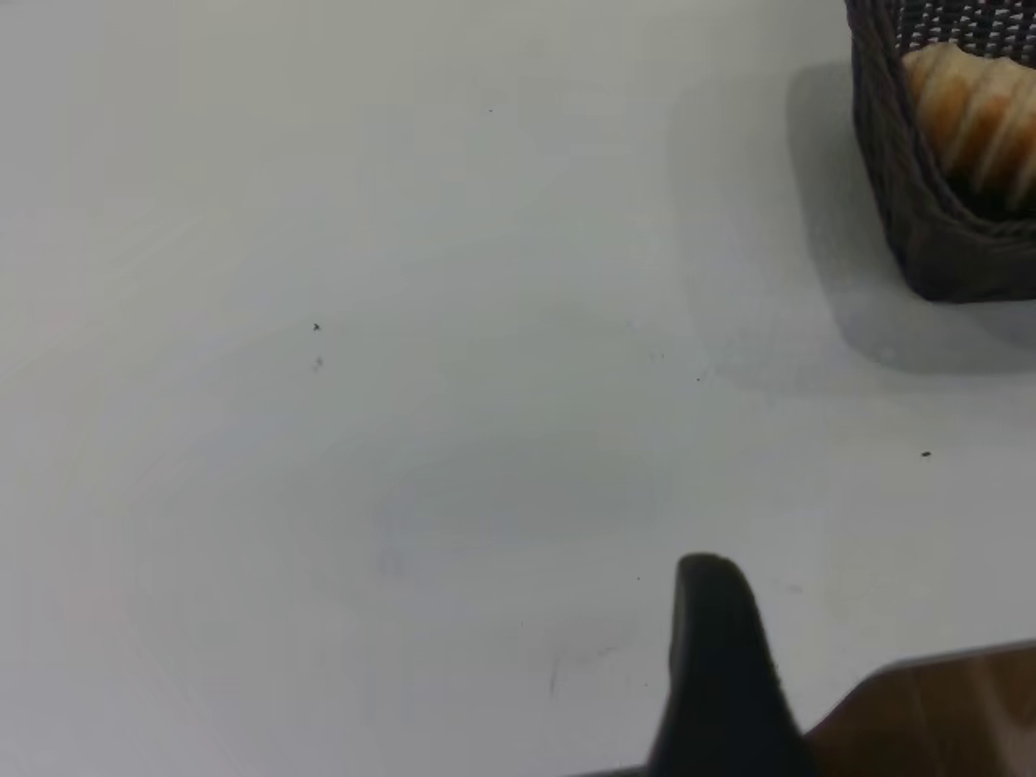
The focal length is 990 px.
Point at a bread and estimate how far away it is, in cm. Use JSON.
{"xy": [976, 104], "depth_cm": 45.2}
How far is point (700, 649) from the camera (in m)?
0.103
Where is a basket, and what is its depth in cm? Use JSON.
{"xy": [962, 251], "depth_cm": 41.2}
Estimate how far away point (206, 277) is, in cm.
52.5
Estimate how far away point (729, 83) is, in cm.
56.3
